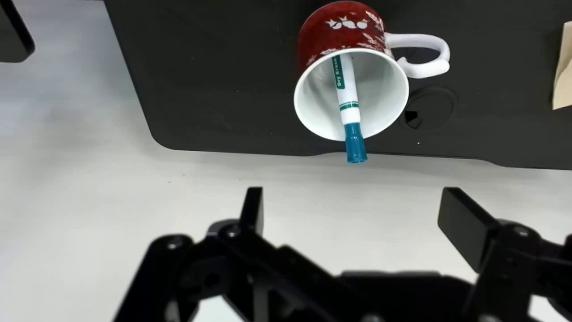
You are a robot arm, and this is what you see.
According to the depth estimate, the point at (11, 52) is 33 cm from the camera.
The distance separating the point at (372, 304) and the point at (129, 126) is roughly 60 cm.
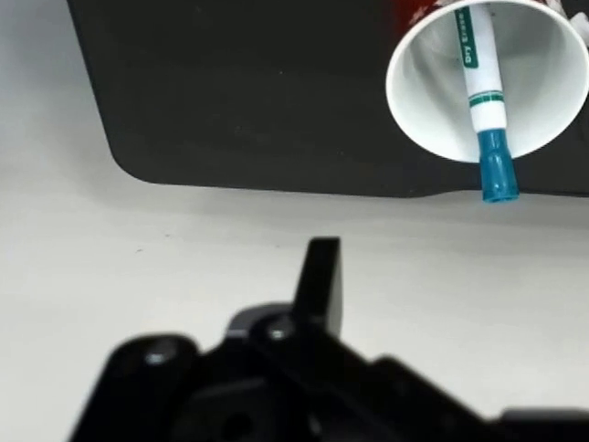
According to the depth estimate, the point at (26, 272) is 59 cm from the camera.
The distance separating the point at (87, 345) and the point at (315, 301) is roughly 46 cm.
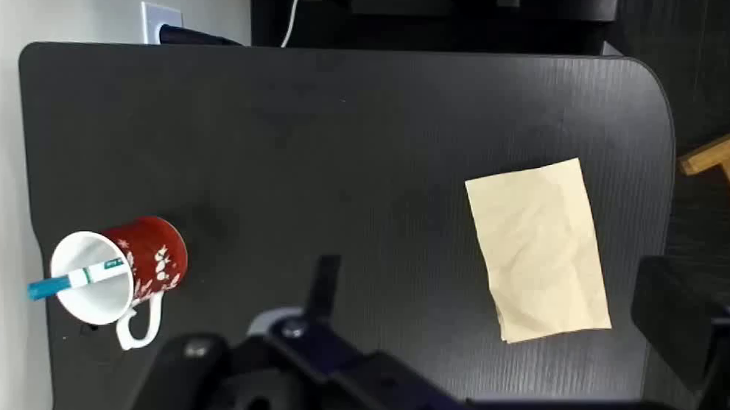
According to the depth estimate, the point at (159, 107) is 59 cm from the camera.
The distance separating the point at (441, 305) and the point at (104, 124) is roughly 41 cm.
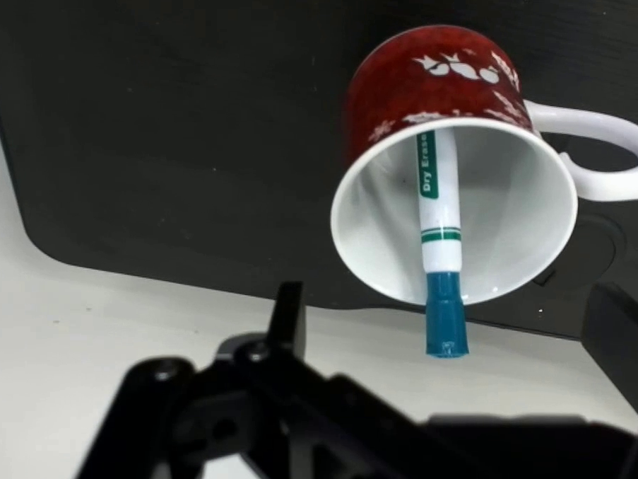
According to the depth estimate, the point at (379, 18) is 24 cm from the camera.
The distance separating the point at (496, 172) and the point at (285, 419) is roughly 18 cm.
